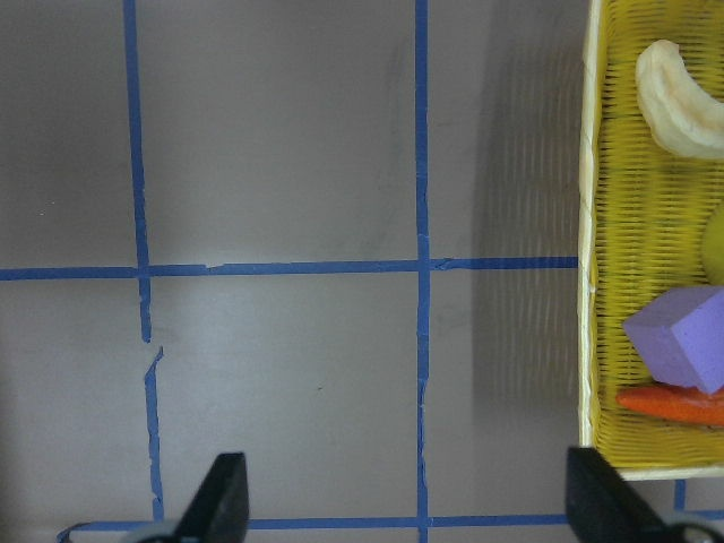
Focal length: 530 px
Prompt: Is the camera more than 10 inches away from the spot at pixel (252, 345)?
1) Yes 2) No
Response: 1)

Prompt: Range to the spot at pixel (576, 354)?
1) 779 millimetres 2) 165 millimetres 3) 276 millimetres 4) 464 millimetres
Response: 4)

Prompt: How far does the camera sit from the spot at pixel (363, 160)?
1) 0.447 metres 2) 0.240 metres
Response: 1)

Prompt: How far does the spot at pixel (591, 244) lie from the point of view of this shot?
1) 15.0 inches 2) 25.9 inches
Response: 1)

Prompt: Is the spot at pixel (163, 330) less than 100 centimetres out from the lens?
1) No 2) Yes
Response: 2)

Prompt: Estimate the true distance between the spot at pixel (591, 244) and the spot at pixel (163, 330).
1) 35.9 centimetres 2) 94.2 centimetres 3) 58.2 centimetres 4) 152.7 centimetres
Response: 1)

